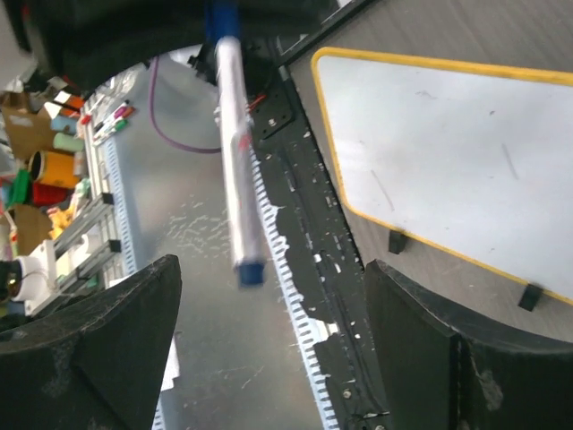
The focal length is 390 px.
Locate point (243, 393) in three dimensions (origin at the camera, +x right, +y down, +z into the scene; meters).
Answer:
(-0.066, 0.271, 0.581)

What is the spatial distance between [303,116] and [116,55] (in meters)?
0.436

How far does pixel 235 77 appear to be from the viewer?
15.3 cm

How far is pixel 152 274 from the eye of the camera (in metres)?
0.120

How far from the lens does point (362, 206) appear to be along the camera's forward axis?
1.519 feet

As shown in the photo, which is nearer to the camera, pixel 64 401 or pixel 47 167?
pixel 64 401

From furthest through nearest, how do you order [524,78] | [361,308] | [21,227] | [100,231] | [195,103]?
1. [21,227]
2. [100,231]
3. [195,103]
4. [361,308]
5. [524,78]

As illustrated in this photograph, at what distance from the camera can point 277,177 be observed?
587mm

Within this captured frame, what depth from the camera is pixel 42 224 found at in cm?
257.7

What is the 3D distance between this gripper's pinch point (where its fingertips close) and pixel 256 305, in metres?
0.451

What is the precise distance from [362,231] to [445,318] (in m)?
0.415

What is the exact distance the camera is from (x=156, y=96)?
81.2 centimetres

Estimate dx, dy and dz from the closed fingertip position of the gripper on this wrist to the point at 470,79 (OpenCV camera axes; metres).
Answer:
(0.131, -0.112, 0.116)

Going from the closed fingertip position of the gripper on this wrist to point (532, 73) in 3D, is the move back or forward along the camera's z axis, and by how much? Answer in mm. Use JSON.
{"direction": "forward", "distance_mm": 88}

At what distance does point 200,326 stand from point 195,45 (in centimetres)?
55.5

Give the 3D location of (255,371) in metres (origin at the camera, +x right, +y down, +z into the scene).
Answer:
(-0.046, 0.233, 0.571)

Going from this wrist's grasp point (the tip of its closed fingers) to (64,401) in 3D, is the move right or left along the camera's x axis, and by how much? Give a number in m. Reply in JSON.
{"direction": "left", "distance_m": 0.035}

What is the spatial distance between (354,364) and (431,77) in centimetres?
35.0

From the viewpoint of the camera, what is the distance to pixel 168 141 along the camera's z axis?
766mm

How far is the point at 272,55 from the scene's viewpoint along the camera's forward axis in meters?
0.614

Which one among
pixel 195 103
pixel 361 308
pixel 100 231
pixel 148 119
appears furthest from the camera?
pixel 100 231

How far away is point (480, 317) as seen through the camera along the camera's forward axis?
0.088 metres

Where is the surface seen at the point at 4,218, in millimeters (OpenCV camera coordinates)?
(-1956, 22, 2629)

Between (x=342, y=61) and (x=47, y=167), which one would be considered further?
(x=47, y=167)

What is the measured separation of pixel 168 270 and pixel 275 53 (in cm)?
55.3

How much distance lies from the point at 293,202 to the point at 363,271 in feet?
0.474

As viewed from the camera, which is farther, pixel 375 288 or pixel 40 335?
pixel 375 288
